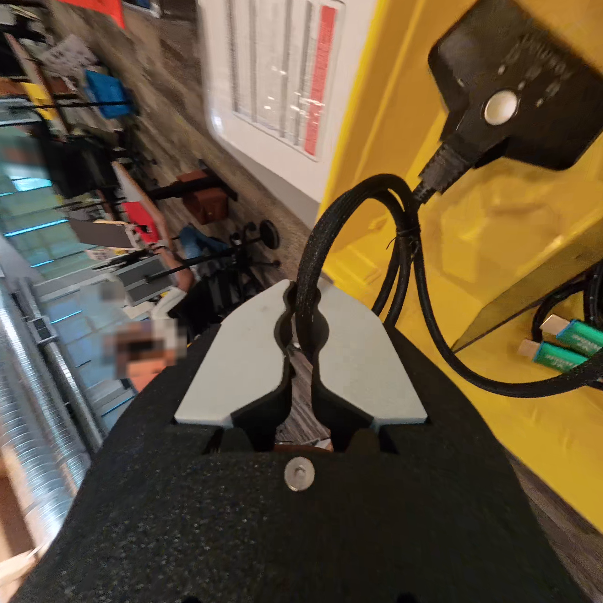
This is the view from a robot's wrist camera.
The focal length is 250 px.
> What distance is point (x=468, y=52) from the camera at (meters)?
0.124 m
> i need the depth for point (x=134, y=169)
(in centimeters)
391.8 cm
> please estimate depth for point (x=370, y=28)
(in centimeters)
12.0 cm
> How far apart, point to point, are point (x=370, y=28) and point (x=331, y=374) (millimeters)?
160 mm
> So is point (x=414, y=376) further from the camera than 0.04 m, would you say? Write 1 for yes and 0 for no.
1
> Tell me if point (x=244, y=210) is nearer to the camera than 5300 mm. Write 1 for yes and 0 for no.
1
